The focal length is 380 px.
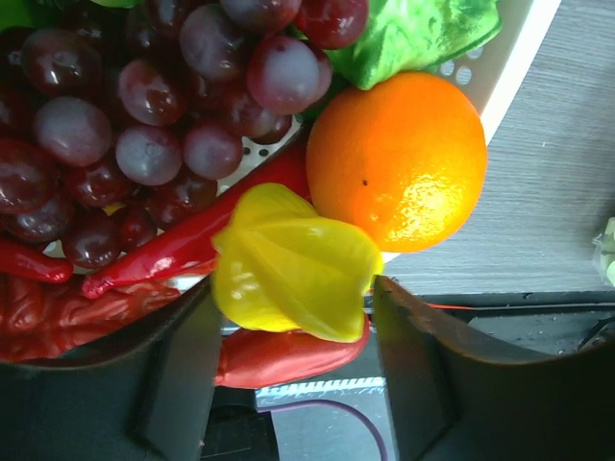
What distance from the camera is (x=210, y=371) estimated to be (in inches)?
4.60

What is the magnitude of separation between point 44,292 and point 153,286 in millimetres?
41

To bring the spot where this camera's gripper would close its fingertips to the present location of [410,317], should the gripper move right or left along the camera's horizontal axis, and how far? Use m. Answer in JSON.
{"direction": "right", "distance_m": 0.030}

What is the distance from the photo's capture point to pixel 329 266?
12.5 cm

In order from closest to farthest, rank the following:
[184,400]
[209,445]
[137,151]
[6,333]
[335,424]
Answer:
[184,400], [137,151], [6,333], [209,445], [335,424]

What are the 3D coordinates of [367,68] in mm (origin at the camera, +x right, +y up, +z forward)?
(20, 56, 129)

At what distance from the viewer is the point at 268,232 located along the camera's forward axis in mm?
114

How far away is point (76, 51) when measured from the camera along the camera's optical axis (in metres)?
0.108

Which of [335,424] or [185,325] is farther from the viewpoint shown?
[335,424]

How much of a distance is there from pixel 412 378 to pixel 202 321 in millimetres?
58

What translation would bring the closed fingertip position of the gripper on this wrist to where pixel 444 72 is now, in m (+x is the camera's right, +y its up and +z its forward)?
(0.070, 0.096, 0.033)

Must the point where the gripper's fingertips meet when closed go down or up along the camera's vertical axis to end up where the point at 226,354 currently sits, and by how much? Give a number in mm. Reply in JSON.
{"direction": "down", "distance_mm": 40}

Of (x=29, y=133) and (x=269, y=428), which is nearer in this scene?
(x=29, y=133)

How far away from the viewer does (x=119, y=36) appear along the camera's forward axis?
0.123 m

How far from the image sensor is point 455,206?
144 millimetres

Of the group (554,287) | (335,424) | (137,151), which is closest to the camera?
(137,151)

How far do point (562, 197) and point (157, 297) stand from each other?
355 mm

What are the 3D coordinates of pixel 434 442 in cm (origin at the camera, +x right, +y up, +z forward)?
(2.6, -4.3, 7.6)

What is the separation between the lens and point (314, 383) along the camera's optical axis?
0.451 meters

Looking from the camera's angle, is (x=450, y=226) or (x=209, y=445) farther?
(x=209, y=445)

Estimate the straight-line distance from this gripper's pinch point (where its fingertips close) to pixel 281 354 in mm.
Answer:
53

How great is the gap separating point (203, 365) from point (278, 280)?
3.2 cm

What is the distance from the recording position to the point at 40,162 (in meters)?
0.104

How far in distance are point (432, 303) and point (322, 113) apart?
0.320 meters

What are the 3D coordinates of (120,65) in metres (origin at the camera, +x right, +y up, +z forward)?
(-0.061, 0.054, 0.121)

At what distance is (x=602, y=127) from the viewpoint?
0.993 feet

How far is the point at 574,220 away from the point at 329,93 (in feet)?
1.109
